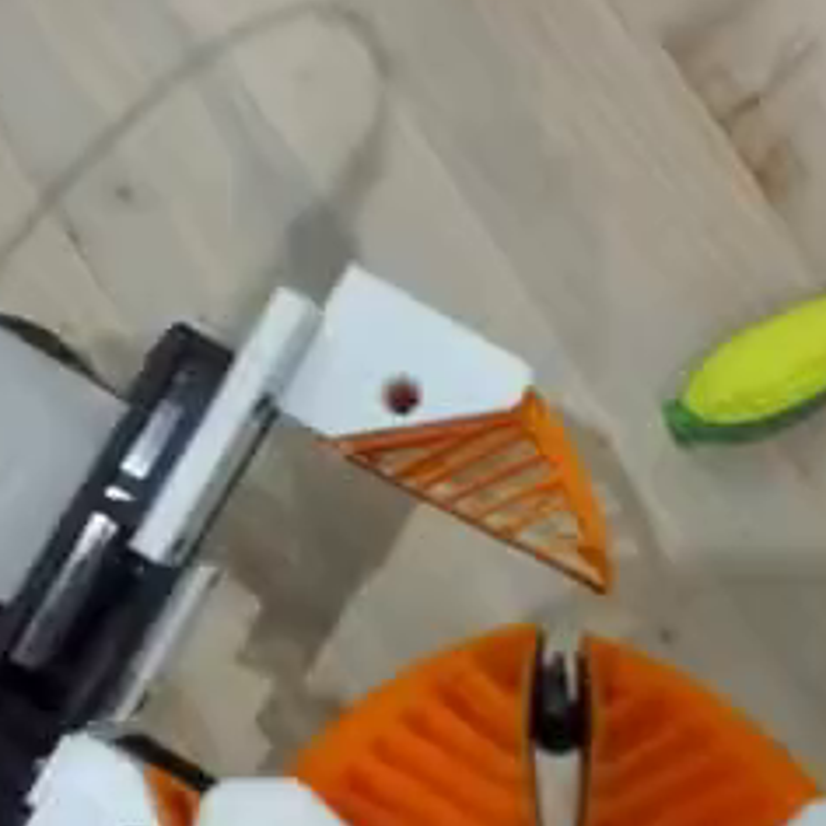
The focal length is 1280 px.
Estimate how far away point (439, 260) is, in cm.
48.6
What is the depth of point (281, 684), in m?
0.501
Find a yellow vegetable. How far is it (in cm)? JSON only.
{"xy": [806, 351], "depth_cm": 44.1}
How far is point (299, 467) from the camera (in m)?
0.497
